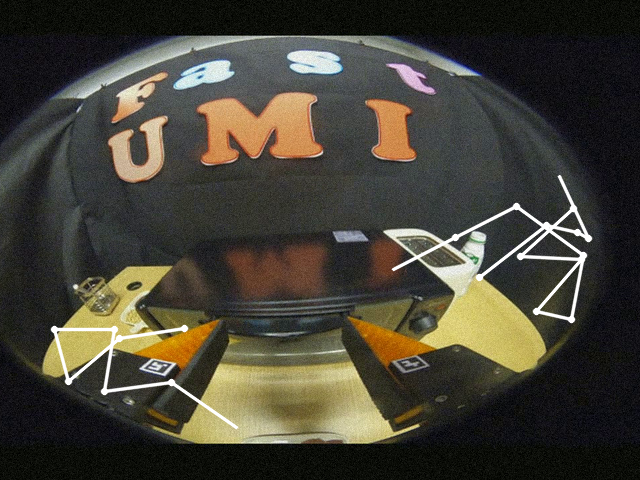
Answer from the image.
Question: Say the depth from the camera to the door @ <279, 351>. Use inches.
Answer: 10.8 inches

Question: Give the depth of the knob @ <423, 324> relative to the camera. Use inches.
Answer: 8.5 inches

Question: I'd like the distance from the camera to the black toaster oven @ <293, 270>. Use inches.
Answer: 10.2 inches

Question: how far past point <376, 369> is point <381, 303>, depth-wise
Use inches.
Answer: 4.8 inches

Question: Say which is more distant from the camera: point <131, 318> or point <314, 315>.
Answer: point <131, 318>

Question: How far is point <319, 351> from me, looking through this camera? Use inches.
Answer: 11.1 inches

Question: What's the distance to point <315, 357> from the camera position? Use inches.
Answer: 11.1 inches

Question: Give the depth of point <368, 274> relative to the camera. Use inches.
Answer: 9.9 inches

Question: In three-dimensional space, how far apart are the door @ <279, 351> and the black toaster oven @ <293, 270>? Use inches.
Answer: 5.8 inches

